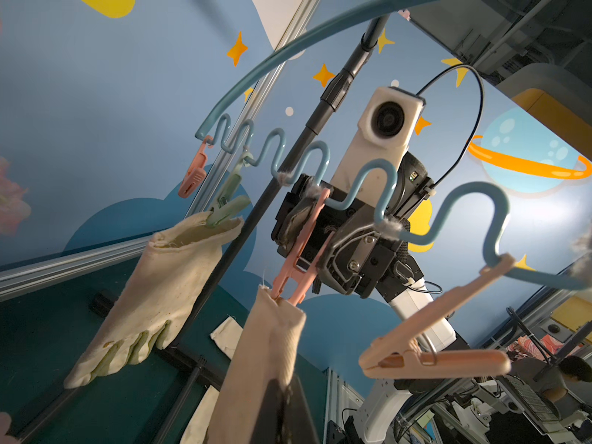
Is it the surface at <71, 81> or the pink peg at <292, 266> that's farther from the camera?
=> The farther one is the surface at <71, 81>.
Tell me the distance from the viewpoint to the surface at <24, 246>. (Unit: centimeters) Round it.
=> 40 cm.
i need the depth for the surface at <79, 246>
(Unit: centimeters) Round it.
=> It's about 52 cm away.
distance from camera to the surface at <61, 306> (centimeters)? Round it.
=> It's roughly 46 cm from the lens.
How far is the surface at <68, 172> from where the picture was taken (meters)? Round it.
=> 0.40 m.
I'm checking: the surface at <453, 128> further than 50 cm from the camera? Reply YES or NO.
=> YES
